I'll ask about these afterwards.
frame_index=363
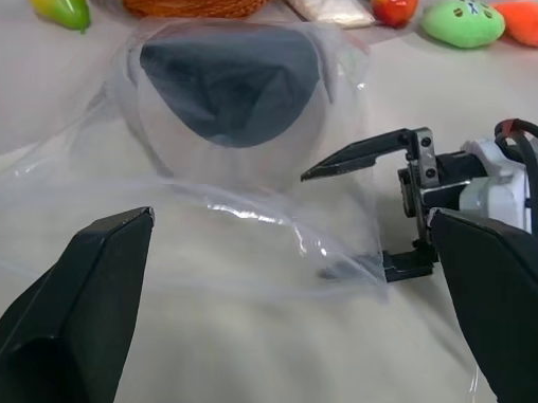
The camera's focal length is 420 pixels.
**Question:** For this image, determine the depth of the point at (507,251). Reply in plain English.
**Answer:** I'd estimate 7.4 cm.

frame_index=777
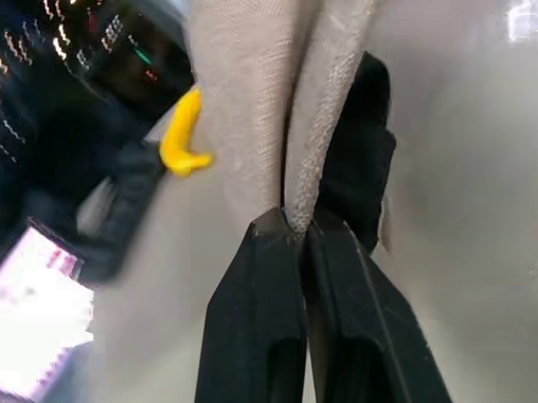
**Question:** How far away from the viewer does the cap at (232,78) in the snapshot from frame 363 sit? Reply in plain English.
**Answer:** I'd say 33.9 cm.

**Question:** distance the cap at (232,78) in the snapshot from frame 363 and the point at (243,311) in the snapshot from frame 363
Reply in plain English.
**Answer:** Straight line: 18.8 cm.

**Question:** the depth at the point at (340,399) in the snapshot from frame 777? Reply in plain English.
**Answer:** Around 6.5 cm.

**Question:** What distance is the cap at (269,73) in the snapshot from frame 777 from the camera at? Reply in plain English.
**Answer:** Estimated at 9.7 cm.

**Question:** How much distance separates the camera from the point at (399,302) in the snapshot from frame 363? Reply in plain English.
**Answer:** About 27.3 cm from the camera.

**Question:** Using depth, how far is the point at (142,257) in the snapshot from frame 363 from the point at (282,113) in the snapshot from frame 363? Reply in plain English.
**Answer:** ~26.3 cm

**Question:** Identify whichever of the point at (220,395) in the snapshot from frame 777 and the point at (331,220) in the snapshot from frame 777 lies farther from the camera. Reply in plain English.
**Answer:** The point at (331,220) in the snapshot from frame 777.

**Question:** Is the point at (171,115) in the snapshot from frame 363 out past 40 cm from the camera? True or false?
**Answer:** False.

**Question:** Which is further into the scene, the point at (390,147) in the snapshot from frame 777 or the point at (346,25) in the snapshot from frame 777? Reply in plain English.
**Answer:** The point at (390,147) in the snapshot from frame 777 is deeper.

